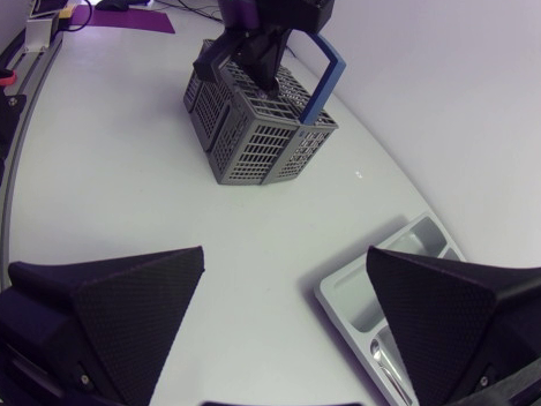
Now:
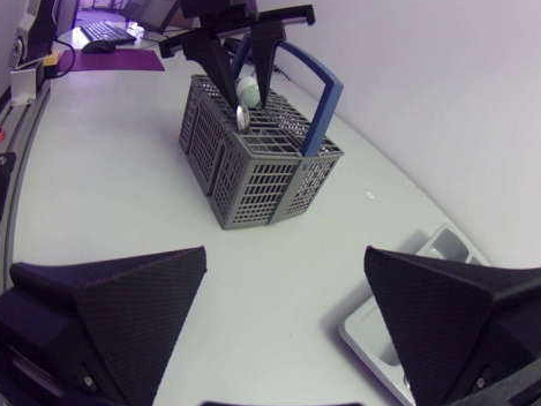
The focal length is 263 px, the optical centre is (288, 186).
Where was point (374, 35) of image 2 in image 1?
[383, 24]
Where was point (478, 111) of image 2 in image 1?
[473, 111]
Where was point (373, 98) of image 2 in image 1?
[373, 84]
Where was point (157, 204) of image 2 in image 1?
[159, 155]
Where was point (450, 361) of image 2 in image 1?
on the gripper
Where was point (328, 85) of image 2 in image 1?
[332, 63]
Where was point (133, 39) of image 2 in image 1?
[146, 0]
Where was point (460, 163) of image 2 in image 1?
[450, 158]
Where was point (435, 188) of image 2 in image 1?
[422, 178]
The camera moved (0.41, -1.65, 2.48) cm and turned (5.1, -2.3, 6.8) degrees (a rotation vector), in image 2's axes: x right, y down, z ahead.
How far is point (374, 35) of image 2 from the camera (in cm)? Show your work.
In image 1: (383, 24)
Lens distortion: too large to triangulate
Depth ≈ 74.5 cm
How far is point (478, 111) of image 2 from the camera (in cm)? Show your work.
In image 1: (473, 111)
Lens distortion: too large to triangulate
Depth ≈ 55.1 cm
